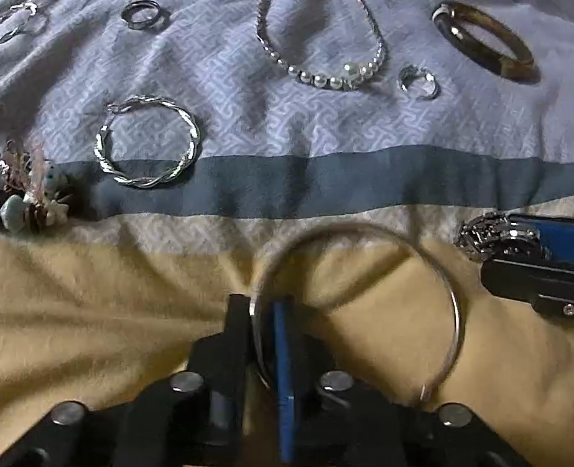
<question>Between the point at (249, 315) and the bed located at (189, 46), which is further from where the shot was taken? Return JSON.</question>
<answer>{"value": "bed located at (189, 46)"}</answer>
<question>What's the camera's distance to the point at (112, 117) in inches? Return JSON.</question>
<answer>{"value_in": 5.2}</answer>
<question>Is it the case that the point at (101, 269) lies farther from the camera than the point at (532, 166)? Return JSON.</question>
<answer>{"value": false}</answer>
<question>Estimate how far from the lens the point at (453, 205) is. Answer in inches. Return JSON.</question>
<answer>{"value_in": 5.3}</answer>
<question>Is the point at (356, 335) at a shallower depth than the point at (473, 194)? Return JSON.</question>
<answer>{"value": true}</answer>
